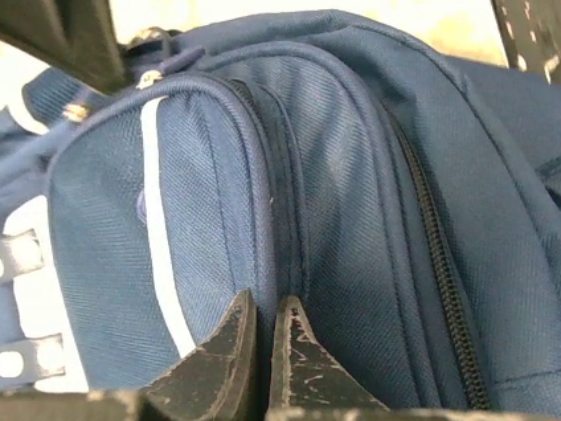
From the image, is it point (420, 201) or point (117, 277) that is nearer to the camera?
point (420, 201)

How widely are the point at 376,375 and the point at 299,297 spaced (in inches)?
1.19

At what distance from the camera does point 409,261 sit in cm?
14.3

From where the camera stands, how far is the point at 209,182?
0.158 metres

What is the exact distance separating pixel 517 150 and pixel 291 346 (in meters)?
0.105

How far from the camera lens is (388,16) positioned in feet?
0.855

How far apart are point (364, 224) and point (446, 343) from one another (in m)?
0.041

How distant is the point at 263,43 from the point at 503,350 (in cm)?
12.7

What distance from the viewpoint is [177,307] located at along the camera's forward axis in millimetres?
165

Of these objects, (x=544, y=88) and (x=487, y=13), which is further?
(x=487, y=13)

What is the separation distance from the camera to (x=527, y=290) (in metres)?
0.145

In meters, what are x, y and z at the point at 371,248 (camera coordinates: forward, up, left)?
(0.145, -0.011, -0.026)

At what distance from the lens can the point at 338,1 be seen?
27.6 centimetres

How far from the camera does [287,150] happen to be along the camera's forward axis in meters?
0.159

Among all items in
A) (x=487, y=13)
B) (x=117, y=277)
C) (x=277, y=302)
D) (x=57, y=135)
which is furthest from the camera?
(x=57, y=135)

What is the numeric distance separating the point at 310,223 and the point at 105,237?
0.081 m

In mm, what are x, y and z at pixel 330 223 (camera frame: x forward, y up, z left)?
(151, -4, -15)

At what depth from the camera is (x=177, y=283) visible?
165 mm

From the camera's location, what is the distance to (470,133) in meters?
0.163

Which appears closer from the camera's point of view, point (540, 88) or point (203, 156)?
point (203, 156)

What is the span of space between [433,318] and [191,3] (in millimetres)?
268

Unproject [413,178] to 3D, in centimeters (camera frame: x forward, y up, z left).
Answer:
(15.6, 1.0, -4.0)

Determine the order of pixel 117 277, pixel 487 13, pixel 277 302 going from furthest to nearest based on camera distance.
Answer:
pixel 487 13 → pixel 117 277 → pixel 277 302
